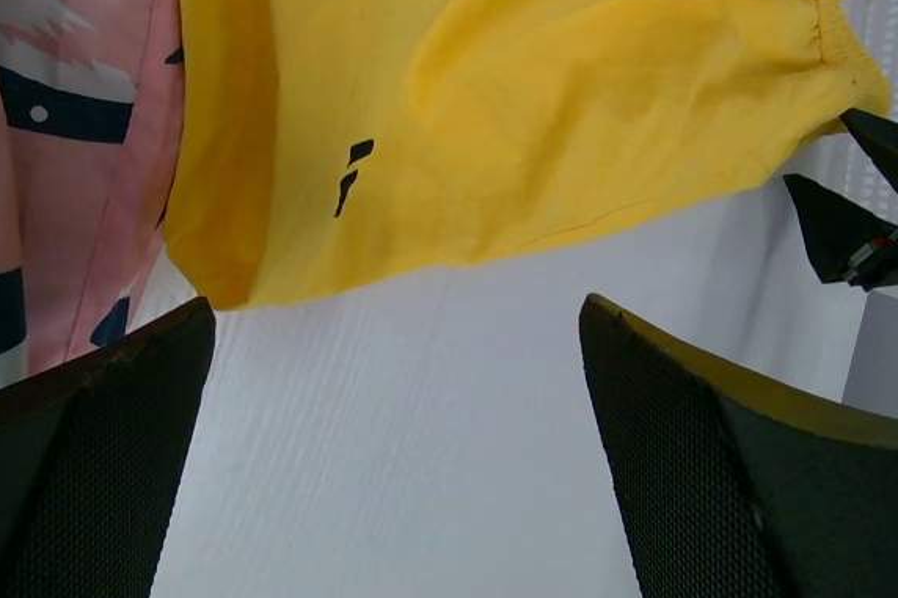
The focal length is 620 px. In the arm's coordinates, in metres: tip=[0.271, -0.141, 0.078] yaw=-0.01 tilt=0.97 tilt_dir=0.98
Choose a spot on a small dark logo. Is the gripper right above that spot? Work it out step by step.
Small dark logo: at (358, 151)
Where the gripper would land: (294, 274)
Gap right in the picture ≈ 0.026 m
Gap up in the picture ≈ 0.035 m
Picture right, in the arm's axes = (cos(yaw), sin(yaw)) = (cos(-0.01), sin(-0.01)) = (1.000, -0.010)
Picture up, in the arm's axes = (-sin(yaw), cos(yaw)) = (0.010, 1.000)
Move = gap right × picture right + gap up × picture up = 0.026 × (1.000, -0.010) + 0.035 × (0.010, 1.000) = (0.026, 0.035) m
Target = tip + move = (0.271, -0.141) + (0.026, 0.035) = (0.297, -0.106) m
Distance to move = √(0.026² + 0.035²) = 0.044 m
Lined up (within 0.02 m)? 0.044 ≥ 0.02, so no
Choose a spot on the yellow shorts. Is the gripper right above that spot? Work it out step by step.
Yellow shorts: at (460, 60)
Where the gripper would land: (294, 274)
Gap right in the picture ≈ 0.074 m
Gap up in the picture ≈ 0.069 m
Picture right, in the arm's axes = (cos(yaw), sin(yaw)) = (cos(-0.01), sin(-0.01)) = (1.000, -0.010)
Picture up, in the arm's axes = (-sin(yaw), cos(yaw)) = (0.010, 1.000)
Move = gap right × picture right + gap up × picture up = 0.074 × (1.000, -0.010) + 0.069 × (0.010, 1.000) = (0.075, 0.068) m
Target = tip + move = (0.271, -0.141) + (0.075, 0.068) = (0.346, -0.073) m
Distance to move = √(0.075² + 0.068²) = 0.101 m
Lined up (within 0.02 m)? 0.101 ≥ 0.02, so no
